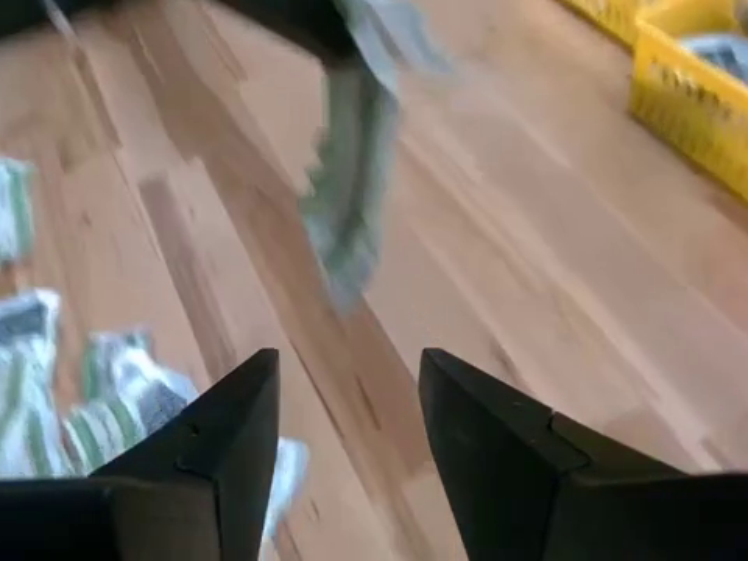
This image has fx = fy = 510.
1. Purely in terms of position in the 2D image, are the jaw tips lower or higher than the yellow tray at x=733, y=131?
lower
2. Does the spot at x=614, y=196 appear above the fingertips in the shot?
yes
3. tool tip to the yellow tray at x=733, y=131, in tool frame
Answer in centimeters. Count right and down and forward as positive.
[18.7, -3.9, 14.6]
